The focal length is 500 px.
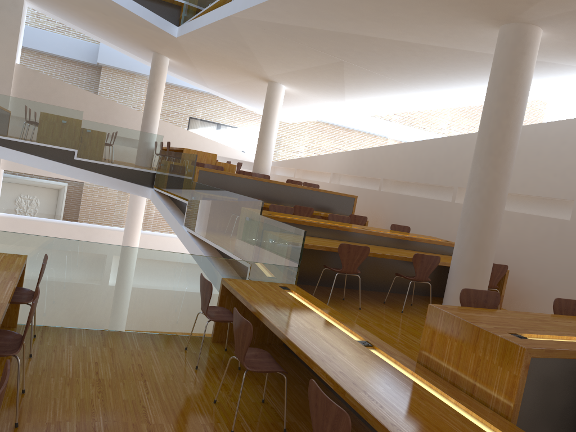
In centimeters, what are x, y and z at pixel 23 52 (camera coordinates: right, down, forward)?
(-710, -441, 1341)

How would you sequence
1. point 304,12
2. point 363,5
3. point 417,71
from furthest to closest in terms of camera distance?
point 417,71 > point 304,12 > point 363,5

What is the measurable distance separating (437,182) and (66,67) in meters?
10.8

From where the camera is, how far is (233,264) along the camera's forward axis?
4.72m

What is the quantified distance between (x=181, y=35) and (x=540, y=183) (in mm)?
7203

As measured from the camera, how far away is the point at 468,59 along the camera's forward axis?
686 centimetres

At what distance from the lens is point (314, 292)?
5541 mm

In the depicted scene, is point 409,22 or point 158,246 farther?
point 158,246

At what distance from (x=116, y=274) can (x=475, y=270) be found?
11.9 feet

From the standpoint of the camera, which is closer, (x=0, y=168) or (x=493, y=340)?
(x=493, y=340)

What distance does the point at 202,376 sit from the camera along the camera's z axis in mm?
3827

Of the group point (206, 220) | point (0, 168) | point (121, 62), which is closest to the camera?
point (206, 220)

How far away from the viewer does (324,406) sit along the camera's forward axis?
2.19 m

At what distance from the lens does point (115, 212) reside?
48.8 ft

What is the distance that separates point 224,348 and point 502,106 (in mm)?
3726

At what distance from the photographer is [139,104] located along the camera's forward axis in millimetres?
14733

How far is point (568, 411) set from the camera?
2.71m

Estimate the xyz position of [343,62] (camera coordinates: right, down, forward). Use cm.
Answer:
(95, -260, 846)

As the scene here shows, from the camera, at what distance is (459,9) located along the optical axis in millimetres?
5141

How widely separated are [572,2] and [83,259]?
16.0 feet

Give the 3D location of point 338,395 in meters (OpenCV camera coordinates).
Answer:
(0.39, 1.40, 3.89)

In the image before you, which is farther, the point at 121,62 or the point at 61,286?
the point at 121,62

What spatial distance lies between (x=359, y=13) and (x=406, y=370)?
14.9ft
